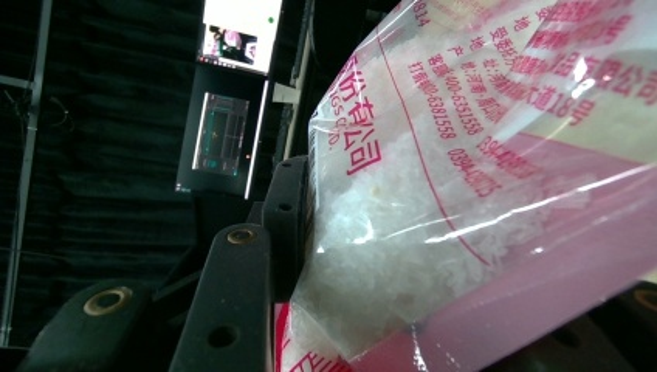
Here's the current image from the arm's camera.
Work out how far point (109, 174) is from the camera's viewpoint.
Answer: Maybe 2.001 m.
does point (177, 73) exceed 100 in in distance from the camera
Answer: no
